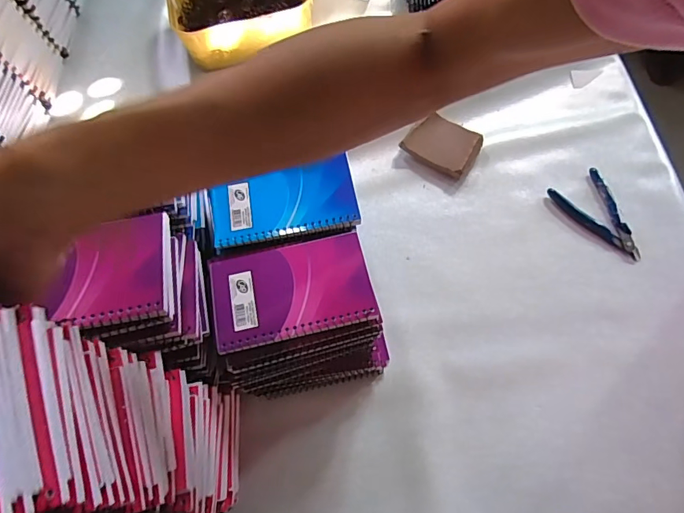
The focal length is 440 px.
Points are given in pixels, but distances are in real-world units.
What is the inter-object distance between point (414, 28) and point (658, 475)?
0.437 m

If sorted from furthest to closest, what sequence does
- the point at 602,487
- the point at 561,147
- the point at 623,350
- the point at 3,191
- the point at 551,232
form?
the point at 561,147, the point at 551,232, the point at 623,350, the point at 602,487, the point at 3,191

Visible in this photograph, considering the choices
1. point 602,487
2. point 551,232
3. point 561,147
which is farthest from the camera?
point 561,147

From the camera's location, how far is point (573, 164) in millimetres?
544

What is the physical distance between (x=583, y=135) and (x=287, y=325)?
18.34 inches

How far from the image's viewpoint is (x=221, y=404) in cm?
37.9

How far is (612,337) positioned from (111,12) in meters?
0.905

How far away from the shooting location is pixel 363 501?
1.326ft

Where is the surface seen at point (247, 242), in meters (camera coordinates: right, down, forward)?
(-0.083, -0.012, 0.397)

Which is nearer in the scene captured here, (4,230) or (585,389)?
(4,230)

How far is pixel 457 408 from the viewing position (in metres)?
0.434

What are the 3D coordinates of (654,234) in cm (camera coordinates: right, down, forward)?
(36.1, -2.5, 48.9)

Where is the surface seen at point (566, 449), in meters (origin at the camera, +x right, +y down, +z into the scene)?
(0.215, 0.184, 0.408)

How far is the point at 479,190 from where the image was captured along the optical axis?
53.7 cm

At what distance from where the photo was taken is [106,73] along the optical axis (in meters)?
0.711

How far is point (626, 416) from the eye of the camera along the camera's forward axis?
0.412 metres

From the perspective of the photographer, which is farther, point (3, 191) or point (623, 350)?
point (623, 350)

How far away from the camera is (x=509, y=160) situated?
0.555 metres

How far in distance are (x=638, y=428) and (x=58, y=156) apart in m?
0.503

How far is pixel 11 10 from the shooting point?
597mm

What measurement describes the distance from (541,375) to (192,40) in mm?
611

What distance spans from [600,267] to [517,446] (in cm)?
22.2

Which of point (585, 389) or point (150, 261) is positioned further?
point (585, 389)
